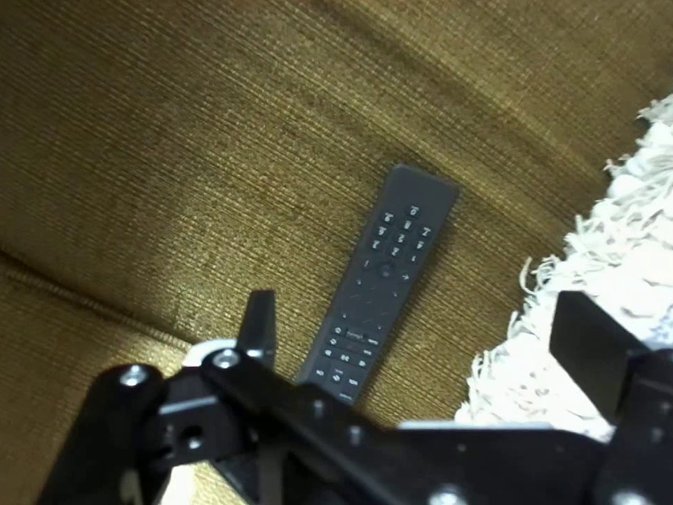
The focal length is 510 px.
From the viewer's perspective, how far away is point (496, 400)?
32.9 centimetres

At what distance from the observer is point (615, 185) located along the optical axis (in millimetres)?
321

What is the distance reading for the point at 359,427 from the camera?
0.287 feet

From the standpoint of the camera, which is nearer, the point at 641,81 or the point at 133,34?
the point at 133,34

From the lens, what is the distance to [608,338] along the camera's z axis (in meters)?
0.13

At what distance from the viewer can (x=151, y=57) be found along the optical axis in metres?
0.30

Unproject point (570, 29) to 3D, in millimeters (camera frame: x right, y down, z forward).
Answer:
(146, -140, 330)

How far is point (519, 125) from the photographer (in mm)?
336

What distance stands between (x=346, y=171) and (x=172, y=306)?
150 mm

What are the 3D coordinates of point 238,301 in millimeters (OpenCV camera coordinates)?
(-67, 34, 351)

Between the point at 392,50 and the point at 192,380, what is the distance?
0.26 m

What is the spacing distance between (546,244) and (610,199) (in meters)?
0.05

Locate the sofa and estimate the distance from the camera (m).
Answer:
(142, 140), 0.311 m

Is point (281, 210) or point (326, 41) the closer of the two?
point (326, 41)

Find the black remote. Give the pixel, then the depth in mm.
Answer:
(381, 280), 342 mm

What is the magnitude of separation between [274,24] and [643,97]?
244 millimetres

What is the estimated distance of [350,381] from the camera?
0.36 m

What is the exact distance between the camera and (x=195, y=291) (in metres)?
0.34
